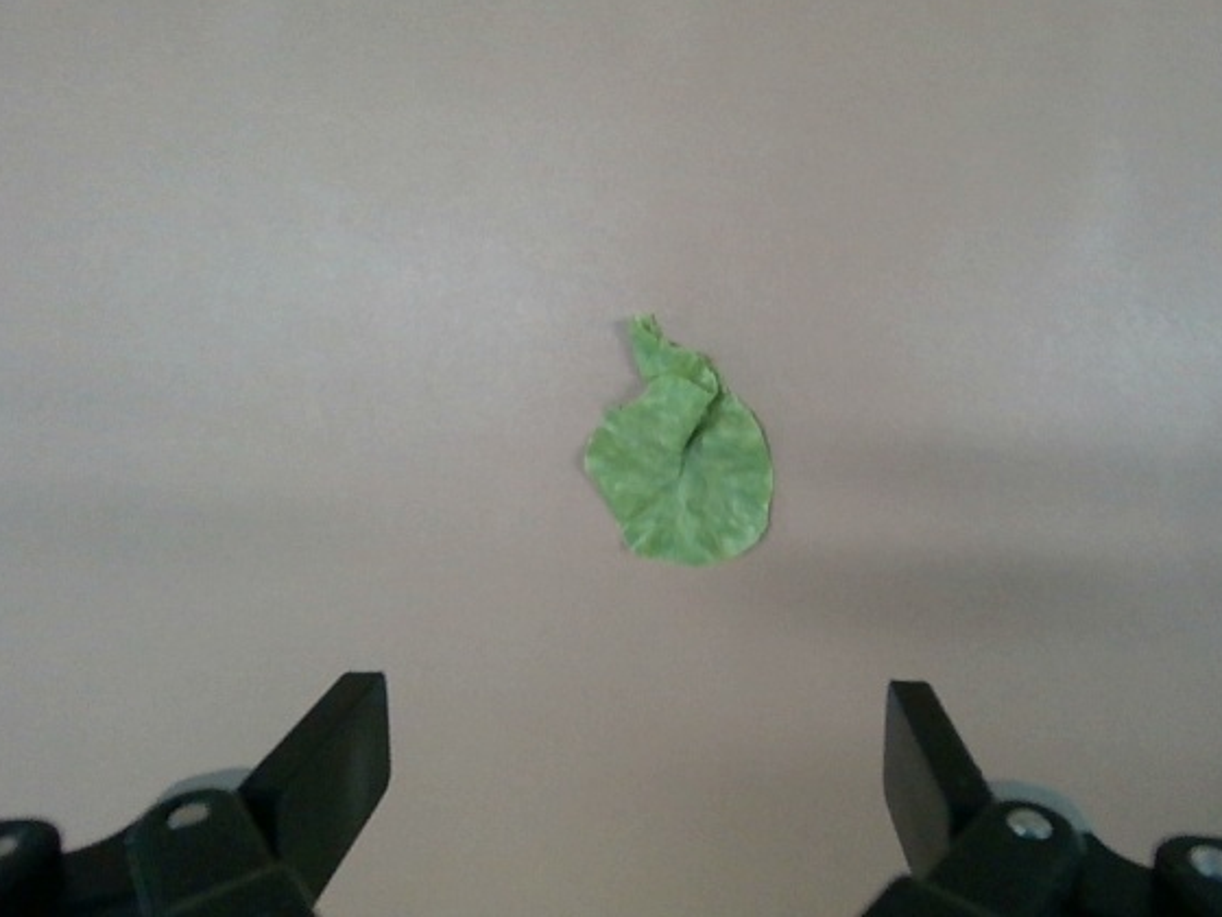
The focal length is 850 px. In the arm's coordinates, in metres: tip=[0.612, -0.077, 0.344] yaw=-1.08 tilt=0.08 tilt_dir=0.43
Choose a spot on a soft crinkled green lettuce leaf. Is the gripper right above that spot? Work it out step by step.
Soft crinkled green lettuce leaf: at (677, 459)
Spot straight below the gripper: (673, 501)
Offset right in the picture: about 0.003 m
Offset up in the picture: about 0.025 m
Picture right, in the arm's axes = (cos(yaw), sin(yaw)) = (cos(-1.08), sin(-1.08)) = (0.471, -0.882)
Picture up, in the arm's axes = (-sin(yaw), cos(yaw)) = (0.882, 0.471)
Move = offset right * picture right + offset up * picture up = 0.003 * (0.471, -0.882) + 0.025 * (0.882, 0.471) = (0.023, 0.009) m
Goal = tip + move = (0.612, -0.077) + (0.023, 0.009) = (0.635, -0.068) m
Distance to move = sqrt(0.023^2 + 0.009^2) = 0.025 m
Lined up (within 0.02 m)? 0.025 >= 0.02, so no
